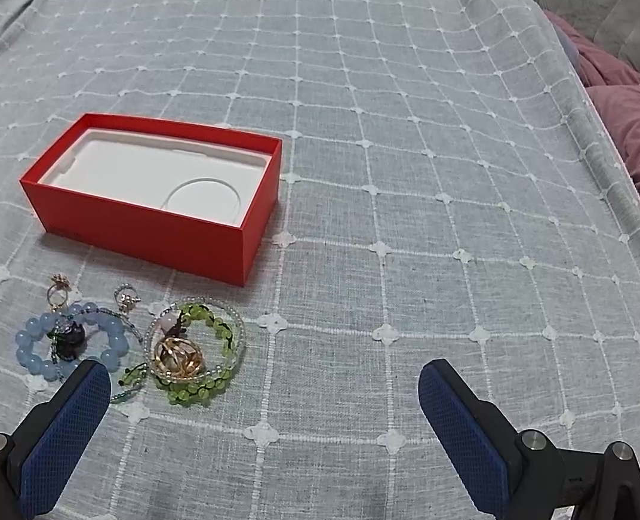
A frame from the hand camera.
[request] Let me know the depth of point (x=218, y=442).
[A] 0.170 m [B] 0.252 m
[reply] A
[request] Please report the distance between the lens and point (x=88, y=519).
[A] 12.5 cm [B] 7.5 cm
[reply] A
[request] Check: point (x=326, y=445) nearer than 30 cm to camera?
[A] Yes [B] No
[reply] A
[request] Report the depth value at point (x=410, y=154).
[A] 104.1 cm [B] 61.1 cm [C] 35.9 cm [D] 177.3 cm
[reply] C
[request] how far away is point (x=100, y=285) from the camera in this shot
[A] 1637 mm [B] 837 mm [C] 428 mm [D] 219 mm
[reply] D
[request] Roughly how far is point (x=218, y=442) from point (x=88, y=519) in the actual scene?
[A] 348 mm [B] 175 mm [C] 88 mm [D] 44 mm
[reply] C
